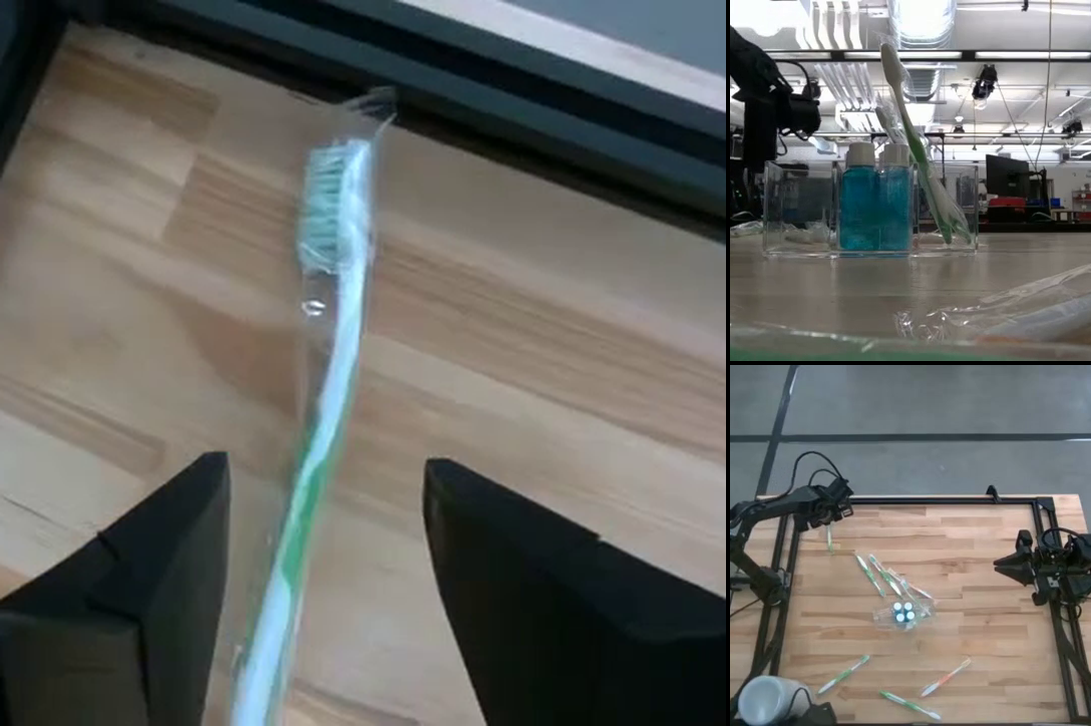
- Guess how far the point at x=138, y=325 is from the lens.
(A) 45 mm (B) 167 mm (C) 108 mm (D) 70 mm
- (B)
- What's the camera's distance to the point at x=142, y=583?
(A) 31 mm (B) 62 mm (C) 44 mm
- (B)
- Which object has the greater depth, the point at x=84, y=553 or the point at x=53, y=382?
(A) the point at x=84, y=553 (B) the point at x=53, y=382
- (B)
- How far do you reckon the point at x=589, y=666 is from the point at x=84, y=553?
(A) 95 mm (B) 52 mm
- (B)
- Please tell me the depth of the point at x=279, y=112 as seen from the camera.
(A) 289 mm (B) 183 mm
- (B)
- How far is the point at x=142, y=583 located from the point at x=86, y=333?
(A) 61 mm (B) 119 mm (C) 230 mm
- (B)
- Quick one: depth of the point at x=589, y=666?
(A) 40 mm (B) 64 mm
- (B)
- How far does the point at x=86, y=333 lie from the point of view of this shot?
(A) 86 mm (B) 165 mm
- (B)
